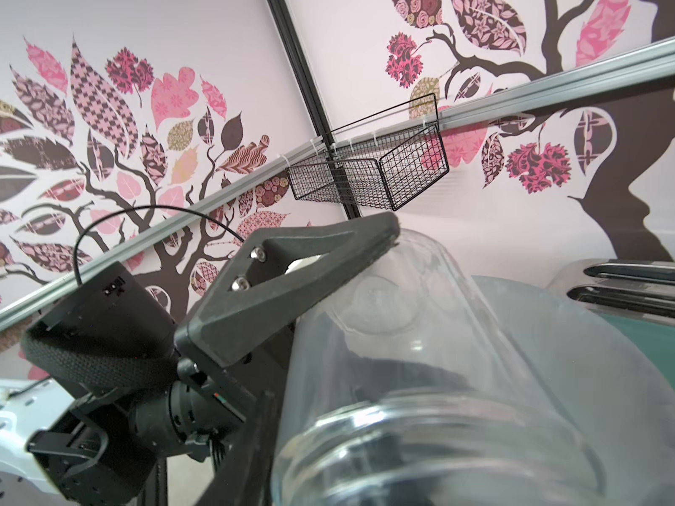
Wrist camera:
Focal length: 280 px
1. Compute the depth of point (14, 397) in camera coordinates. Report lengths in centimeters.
18.9
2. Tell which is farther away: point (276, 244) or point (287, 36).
point (287, 36)
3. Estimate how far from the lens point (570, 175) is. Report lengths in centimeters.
45.7
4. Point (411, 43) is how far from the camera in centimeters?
51.2
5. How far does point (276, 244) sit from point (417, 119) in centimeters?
50.9
